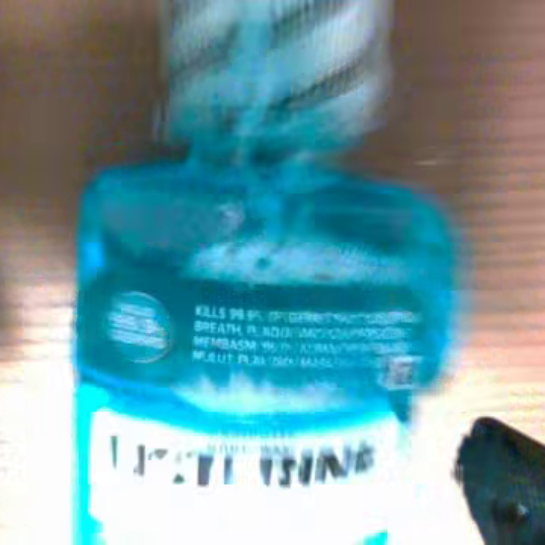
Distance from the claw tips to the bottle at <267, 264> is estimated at 38 mm.
